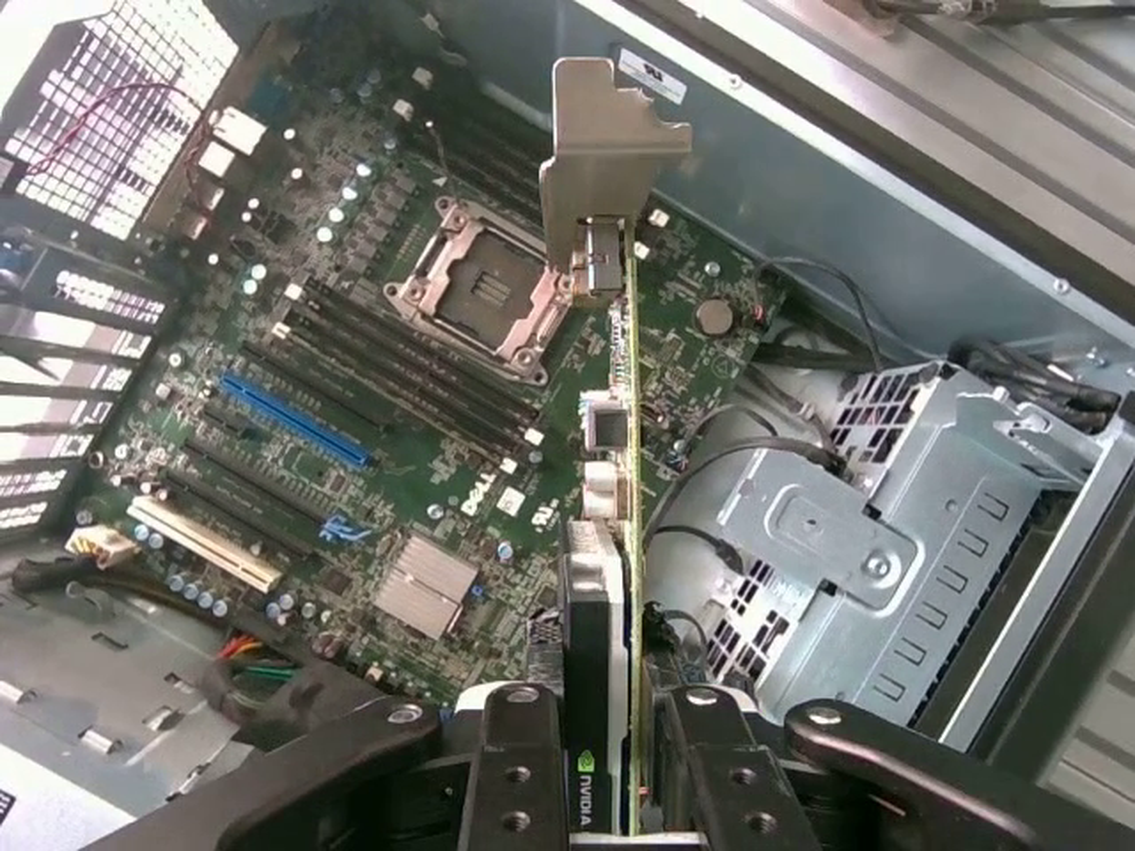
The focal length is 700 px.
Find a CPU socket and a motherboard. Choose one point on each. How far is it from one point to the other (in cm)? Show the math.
CPU socket: at (483, 291), depth ≈ 38.4 cm
Motherboard: at (344, 452), depth ≈ 37.6 cm
Gap across the image ≈ 11.5 cm
Depth gap = 38.4 - 37.6 = 0.8 cm
Straight-line distance = sqrt(gap across the image^2 + depth gap^2) = sqrt(11.5^2 + 0.8^2) = 11.5 cm
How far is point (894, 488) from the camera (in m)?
0.32
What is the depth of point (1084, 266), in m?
0.25
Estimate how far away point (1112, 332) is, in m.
0.25
